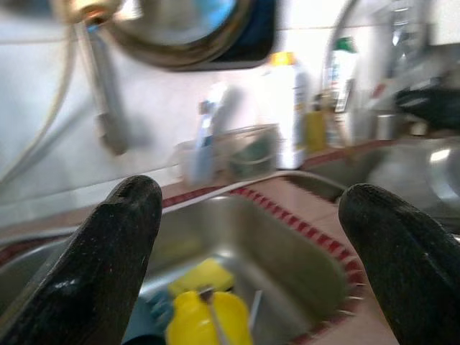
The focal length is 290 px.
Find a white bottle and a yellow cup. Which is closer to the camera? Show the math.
White bottle: pixel (286, 82), depth ≈ 54.3 cm
Yellow cup: pixel (190, 327), depth ≈ 38.1 cm
Compare the depths: 38.1 < 54.3
Closer to the camera: yellow cup
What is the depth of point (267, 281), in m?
0.49
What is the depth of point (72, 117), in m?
0.47
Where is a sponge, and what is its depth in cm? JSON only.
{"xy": [208, 273], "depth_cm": 51.4}
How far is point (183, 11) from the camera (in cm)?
44.2
